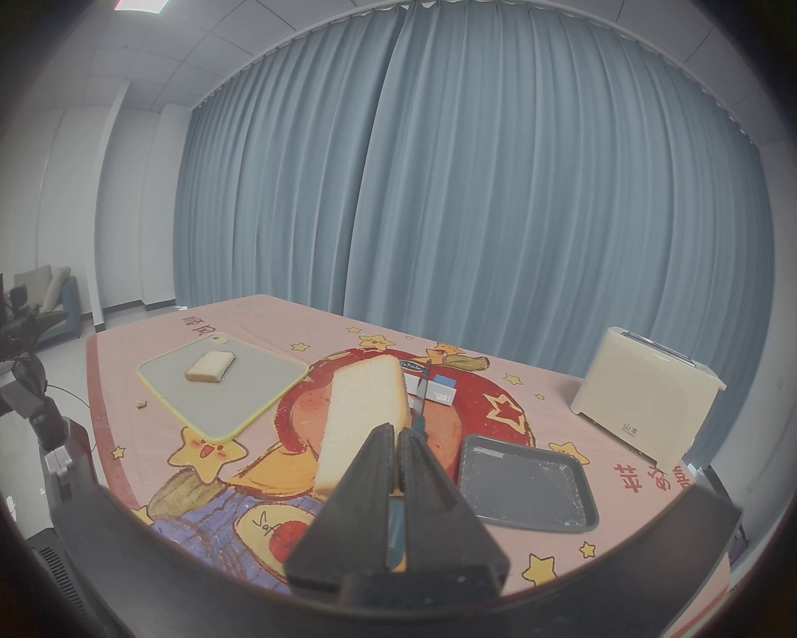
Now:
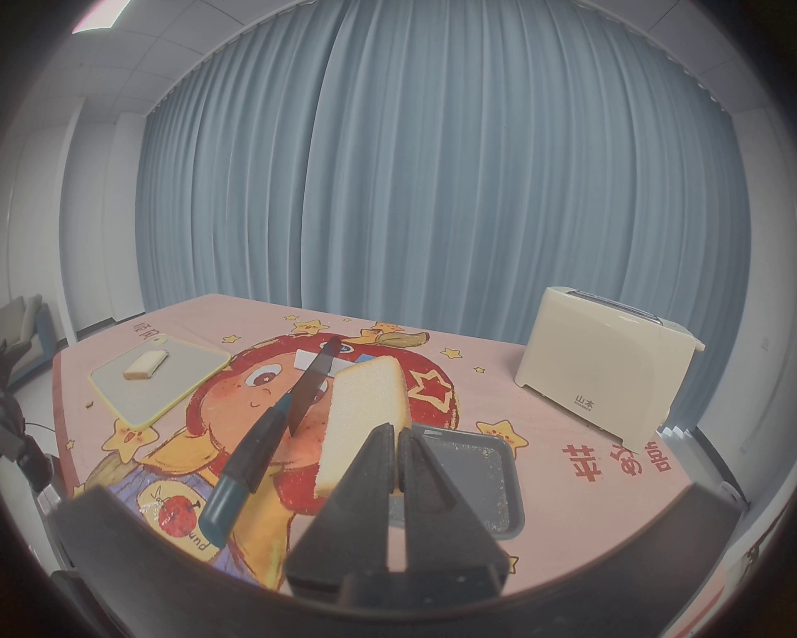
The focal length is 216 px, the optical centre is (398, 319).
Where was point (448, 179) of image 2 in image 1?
[500, 206]
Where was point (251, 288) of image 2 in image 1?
[291, 291]
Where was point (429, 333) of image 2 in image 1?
[488, 358]
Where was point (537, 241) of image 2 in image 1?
[579, 272]
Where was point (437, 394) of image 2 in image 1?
[512, 417]
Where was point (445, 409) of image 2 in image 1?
[522, 431]
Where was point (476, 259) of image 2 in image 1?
[520, 286]
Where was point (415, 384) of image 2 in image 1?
[491, 407]
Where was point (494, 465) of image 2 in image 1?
[569, 477]
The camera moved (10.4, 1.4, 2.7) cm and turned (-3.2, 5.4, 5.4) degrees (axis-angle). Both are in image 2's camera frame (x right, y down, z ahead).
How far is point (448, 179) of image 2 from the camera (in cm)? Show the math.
Match in image 1: (500, 206)
Lens distortion: too large to triangulate
Depth by eye ≈ 79.6 cm
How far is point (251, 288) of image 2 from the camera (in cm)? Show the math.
Match in image 1: (291, 291)
Lens distortion: too large to triangulate
Depth by eye ≈ 122.0 cm
